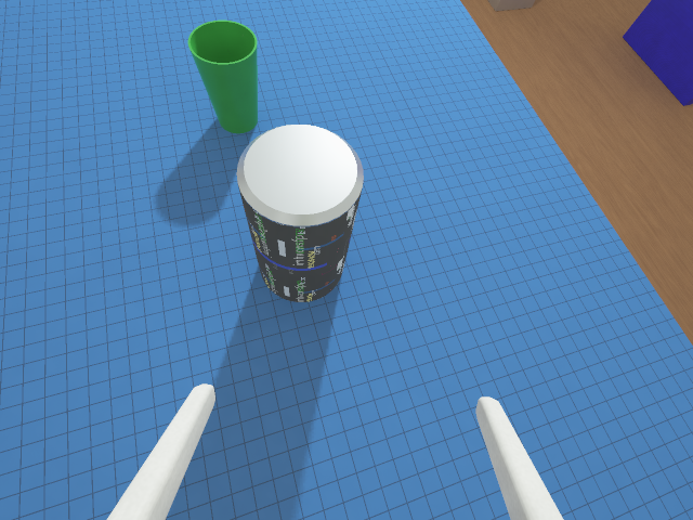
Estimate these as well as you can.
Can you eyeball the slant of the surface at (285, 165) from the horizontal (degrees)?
0
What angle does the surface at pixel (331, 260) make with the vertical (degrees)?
0
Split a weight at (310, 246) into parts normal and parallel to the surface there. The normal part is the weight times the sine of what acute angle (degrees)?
0
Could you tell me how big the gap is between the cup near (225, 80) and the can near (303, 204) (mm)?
107
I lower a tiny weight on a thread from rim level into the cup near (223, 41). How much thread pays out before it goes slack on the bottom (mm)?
76
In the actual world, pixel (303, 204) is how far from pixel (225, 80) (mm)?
174
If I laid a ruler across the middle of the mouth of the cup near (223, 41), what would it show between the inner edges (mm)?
48
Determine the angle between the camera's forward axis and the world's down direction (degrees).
26
